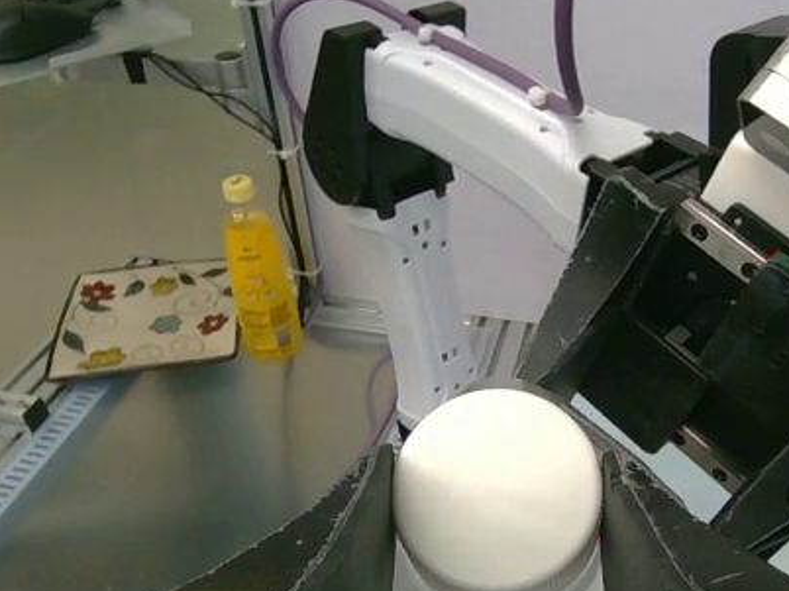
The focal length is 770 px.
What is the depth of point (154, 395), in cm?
87.7
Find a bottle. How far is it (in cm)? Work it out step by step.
Pixel: (262, 287)
Edge pixels: (231, 273), (283, 262)
Size in the image = √((283 − 231)² + (273 − 262)²) = 53 px
Actual size ≈ 5.7 cm
Distance from the camera = focal length × actual size ÷ size in the image = 770 × 5.7 ÷ 53 = 82.8 cm
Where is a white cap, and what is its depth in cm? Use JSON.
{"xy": [497, 474], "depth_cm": 14.1}
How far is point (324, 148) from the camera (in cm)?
50.2
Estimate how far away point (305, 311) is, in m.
0.98
